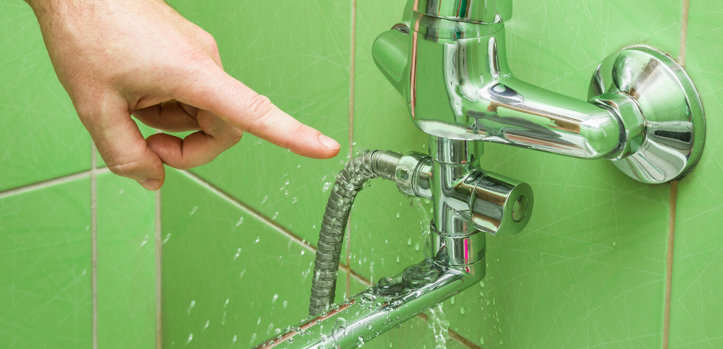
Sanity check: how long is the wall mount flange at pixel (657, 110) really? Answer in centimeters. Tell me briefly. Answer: 6.5 centimetres.
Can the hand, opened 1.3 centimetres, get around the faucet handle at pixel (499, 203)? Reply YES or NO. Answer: NO
